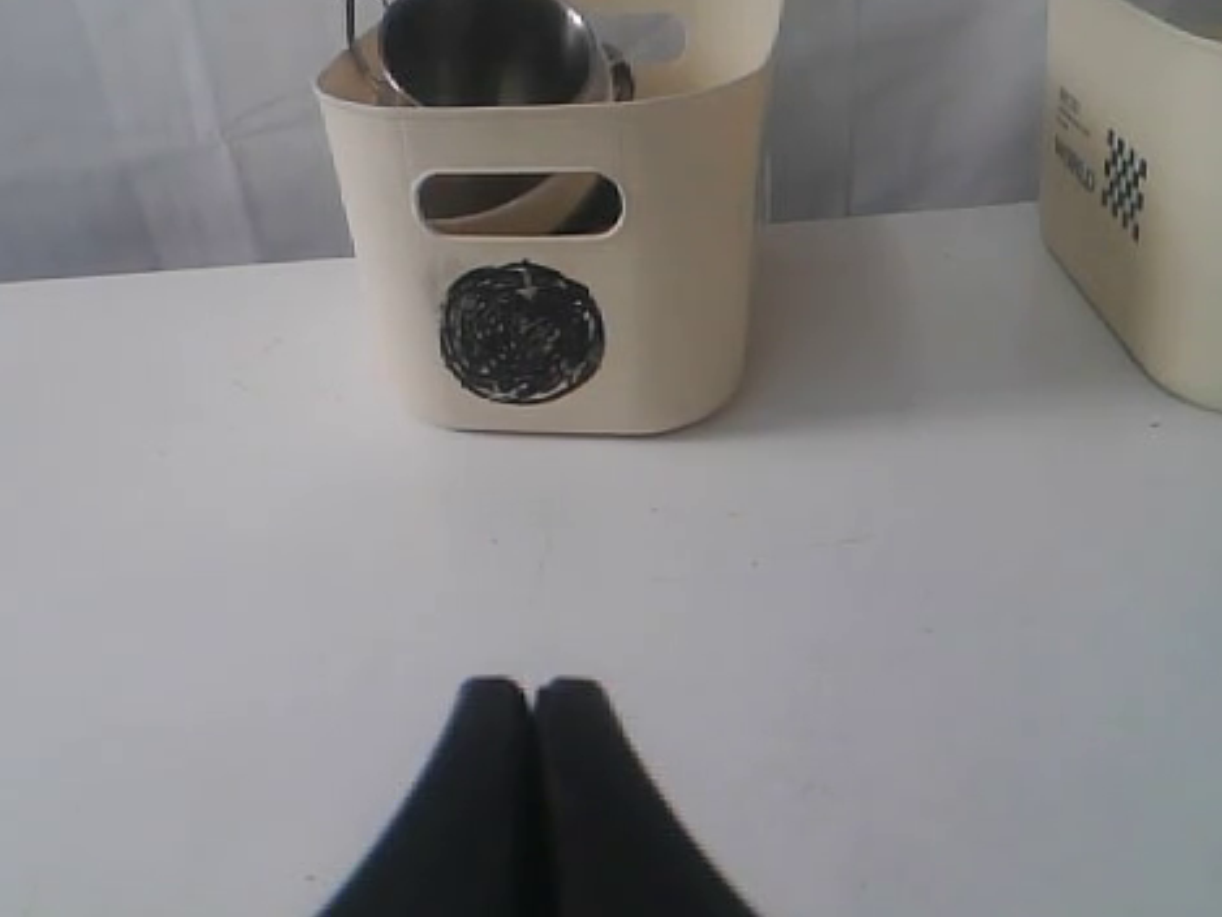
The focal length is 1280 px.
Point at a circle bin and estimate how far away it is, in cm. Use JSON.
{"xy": [608, 332], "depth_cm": 49.2}
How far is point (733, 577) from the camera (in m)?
0.440
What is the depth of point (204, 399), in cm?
59.4
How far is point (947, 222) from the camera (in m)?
0.691
